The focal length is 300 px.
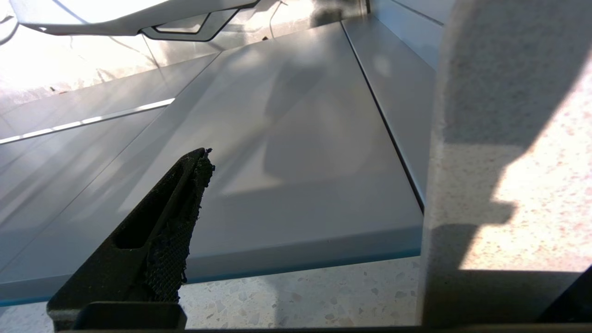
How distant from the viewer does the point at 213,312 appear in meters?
0.126

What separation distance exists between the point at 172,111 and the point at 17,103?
0.797 m

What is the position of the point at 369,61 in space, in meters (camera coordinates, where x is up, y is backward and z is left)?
(0.151, -0.426, -0.103)

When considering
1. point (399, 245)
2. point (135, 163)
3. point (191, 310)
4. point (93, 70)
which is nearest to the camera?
point (191, 310)

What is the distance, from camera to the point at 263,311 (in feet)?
0.398

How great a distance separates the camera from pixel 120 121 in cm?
47.1

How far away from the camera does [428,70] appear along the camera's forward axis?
0.351 meters

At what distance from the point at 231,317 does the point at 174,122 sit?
0.344 m

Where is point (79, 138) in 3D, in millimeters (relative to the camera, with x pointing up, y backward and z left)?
(44, -452, 332)

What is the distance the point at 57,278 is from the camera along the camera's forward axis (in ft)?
0.688

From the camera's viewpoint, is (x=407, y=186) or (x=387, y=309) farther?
(x=407, y=186)

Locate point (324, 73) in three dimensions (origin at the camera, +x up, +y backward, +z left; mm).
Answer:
(135, -431, -40)

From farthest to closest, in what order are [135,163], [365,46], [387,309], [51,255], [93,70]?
[93,70] > [365,46] > [135,163] > [51,255] > [387,309]

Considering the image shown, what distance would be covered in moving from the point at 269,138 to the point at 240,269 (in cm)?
15.0

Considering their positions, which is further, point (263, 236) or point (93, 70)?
point (93, 70)

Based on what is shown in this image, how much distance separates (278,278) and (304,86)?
0.318 metres

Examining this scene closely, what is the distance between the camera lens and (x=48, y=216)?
11.08 inches

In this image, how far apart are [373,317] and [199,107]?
0.396 metres

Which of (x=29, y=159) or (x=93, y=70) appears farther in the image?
(x=93, y=70)

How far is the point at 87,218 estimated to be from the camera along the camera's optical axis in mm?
261

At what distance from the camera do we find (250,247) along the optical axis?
0.622 ft

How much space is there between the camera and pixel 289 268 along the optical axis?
18.7cm

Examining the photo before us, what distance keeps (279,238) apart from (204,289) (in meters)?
0.062
